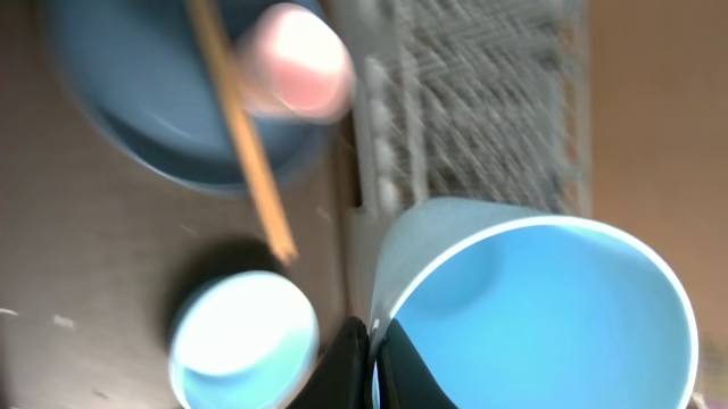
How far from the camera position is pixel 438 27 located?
490 millimetres

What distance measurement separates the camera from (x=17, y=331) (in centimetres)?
23.6

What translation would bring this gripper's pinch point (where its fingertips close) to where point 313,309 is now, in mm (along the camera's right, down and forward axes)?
(-57, 79, 303)

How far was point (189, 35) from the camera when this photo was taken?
0.967 feet

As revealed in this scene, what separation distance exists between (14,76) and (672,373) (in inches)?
13.94

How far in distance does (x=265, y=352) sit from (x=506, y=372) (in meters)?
0.278

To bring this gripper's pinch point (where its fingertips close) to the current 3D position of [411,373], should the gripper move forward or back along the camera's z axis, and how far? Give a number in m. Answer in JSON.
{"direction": "back", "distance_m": 0.029}

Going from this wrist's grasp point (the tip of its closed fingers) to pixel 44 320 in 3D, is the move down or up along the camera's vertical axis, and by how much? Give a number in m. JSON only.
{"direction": "down", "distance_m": 0.044}

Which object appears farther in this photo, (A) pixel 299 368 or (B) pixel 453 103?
(B) pixel 453 103

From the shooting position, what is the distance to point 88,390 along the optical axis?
0.264 m

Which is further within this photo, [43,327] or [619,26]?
[619,26]

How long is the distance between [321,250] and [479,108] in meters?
0.343

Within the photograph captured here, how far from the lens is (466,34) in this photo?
53.0cm

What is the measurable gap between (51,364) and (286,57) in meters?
0.268

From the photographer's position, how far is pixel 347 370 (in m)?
0.067

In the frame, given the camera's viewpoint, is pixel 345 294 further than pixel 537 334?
Yes

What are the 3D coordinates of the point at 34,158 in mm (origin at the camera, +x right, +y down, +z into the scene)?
(-216, -31, 237)

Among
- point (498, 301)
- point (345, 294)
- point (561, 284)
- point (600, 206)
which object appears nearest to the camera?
point (561, 284)

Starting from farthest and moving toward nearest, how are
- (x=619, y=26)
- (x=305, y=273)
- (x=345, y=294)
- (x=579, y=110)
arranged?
(x=619, y=26) > (x=579, y=110) > (x=345, y=294) > (x=305, y=273)

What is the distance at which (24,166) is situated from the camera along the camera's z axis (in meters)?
0.234

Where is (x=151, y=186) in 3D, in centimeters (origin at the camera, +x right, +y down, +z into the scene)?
(-16.7, -1.4, 28.5)

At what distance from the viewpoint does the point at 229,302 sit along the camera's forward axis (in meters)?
0.326

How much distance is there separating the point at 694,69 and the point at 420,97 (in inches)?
22.80

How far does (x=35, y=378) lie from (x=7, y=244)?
0.302 ft

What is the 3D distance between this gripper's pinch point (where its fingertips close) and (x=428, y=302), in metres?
0.073

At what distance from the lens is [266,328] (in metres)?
0.355

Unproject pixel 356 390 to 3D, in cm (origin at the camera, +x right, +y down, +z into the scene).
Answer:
(-0.2, 3.3, 6.5)
